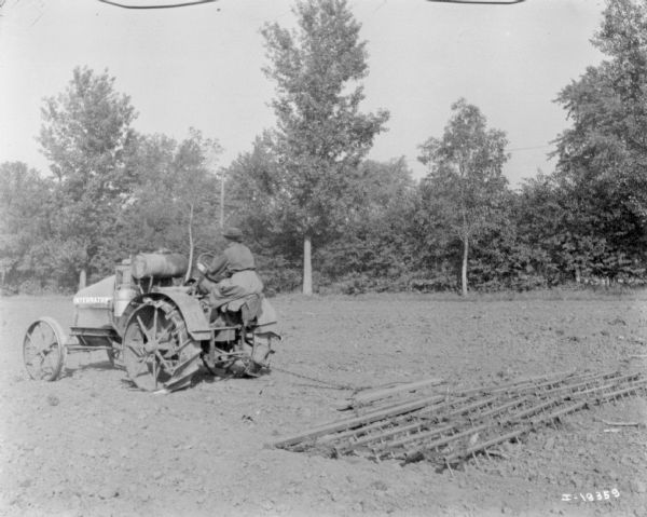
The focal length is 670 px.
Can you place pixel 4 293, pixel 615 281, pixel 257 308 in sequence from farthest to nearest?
pixel 4 293
pixel 615 281
pixel 257 308

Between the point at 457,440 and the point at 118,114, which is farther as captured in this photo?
the point at 118,114

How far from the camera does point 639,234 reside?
22.0 meters

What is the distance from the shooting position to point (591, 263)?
22000 millimetres

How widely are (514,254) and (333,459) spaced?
1947 cm

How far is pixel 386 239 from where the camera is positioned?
86.9ft

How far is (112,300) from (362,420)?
416cm

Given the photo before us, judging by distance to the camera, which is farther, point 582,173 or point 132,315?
point 582,173

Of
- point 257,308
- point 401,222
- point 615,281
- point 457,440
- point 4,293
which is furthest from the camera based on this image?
point 4,293

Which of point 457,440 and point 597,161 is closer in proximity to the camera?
point 457,440

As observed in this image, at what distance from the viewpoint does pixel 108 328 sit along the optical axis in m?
8.34

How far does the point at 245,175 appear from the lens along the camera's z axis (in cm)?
2762

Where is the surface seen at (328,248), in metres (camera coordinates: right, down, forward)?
(0.20, -0.39, 27.34)

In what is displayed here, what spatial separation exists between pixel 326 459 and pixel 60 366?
4474 mm

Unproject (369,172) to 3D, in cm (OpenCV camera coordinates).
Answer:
(187, -353, 2759)

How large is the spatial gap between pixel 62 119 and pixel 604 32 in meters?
21.8

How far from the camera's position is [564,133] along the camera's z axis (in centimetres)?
3428

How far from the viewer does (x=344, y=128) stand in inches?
1051

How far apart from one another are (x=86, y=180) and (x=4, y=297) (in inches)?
260

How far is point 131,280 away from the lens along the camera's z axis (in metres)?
8.37

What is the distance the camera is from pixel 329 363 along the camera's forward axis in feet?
31.7

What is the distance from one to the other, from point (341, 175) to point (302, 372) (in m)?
17.9

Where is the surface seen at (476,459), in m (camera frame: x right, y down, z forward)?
(1.08, 1.42, 4.79)
